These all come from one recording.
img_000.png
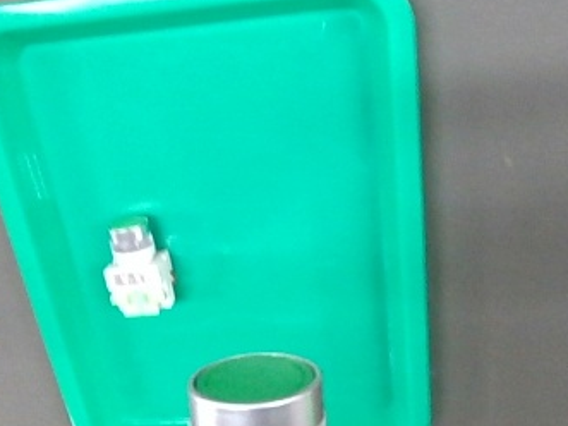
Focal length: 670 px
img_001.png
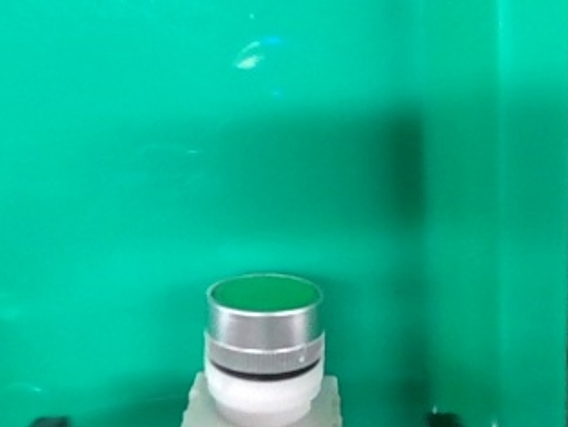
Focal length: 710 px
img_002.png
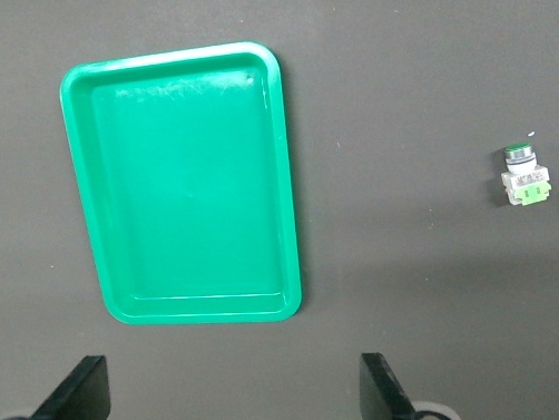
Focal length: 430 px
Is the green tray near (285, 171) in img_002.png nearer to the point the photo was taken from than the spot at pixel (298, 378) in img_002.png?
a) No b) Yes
b) Yes
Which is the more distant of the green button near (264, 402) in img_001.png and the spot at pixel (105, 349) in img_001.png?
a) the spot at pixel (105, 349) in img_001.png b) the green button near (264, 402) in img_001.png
a) the spot at pixel (105, 349) in img_001.png
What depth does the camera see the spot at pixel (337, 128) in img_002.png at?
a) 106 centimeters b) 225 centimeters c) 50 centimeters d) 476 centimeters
c) 50 centimeters
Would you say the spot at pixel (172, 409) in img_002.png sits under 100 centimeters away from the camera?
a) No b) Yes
b) Yes
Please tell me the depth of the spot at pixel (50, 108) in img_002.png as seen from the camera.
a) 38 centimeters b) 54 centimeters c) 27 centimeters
b) 54 centimeters
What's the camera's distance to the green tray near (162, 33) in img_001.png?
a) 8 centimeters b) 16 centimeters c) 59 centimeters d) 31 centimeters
b) 16 centimeters
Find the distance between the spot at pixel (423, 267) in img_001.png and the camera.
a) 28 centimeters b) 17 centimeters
b) 17 centimeters
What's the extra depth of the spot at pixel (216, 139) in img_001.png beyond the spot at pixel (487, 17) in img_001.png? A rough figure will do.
3 centimeters
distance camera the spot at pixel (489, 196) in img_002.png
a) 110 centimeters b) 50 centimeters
b) 50 centimeters
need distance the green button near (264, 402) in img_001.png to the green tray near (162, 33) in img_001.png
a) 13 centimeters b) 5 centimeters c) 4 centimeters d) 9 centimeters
d) 9 centimeters
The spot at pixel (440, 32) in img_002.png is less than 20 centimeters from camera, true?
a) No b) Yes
a) No
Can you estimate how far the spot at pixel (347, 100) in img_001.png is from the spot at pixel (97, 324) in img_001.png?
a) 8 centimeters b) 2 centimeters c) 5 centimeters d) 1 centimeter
a) 8 centimeters
